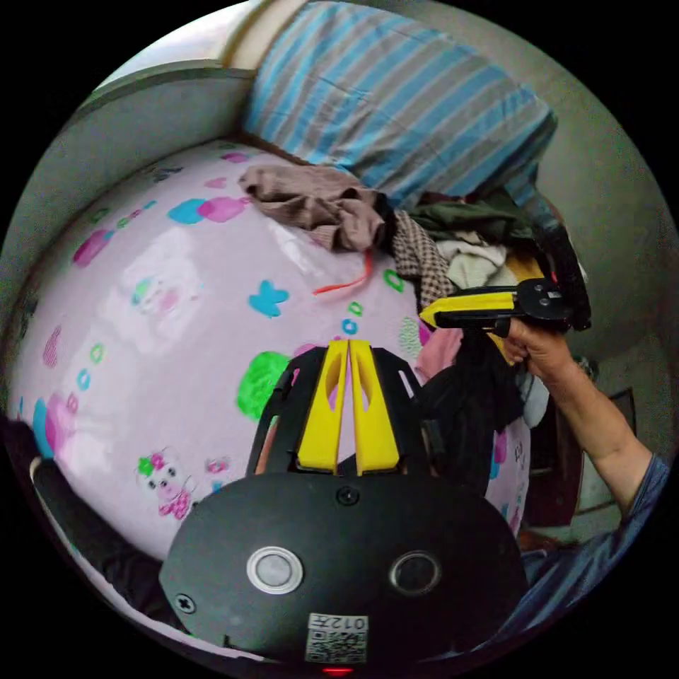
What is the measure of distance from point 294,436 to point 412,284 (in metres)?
0.608

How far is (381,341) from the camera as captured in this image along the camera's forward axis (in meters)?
0.425

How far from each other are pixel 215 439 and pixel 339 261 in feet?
1.461

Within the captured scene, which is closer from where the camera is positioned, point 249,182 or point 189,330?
point 189,330

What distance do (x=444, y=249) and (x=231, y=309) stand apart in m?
0.562

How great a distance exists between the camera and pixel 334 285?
424mm

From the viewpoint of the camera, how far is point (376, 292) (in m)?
0.485

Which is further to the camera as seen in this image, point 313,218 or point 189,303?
point 313,218

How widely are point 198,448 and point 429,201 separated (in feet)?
3.095

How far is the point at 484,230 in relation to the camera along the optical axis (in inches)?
15.52

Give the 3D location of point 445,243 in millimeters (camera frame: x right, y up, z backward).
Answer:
(308, 297, -491)

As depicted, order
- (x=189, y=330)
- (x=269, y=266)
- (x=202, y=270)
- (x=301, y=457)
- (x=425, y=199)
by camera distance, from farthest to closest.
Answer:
1. (x=425, y=199)
2. (x=269, y=266)
3. (x=202, y=270)
4. (x=189, y=330)
5. (x=301, y=457)

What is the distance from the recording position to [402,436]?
68 millimetres

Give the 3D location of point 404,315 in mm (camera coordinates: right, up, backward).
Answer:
(167, 77, -498)

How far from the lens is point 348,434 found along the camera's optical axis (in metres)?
0.304

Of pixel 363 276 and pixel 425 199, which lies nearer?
pixel 363 276

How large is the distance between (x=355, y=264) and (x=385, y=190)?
0.455 m

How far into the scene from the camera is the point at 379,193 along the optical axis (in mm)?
502

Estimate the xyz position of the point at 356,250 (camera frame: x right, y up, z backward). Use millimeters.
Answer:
(41, 251, -490)

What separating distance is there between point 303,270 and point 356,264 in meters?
0.151

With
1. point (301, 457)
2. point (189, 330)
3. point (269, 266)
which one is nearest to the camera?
point (301, 457)

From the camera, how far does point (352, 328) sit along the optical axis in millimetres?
405

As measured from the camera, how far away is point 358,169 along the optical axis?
0.597 meters
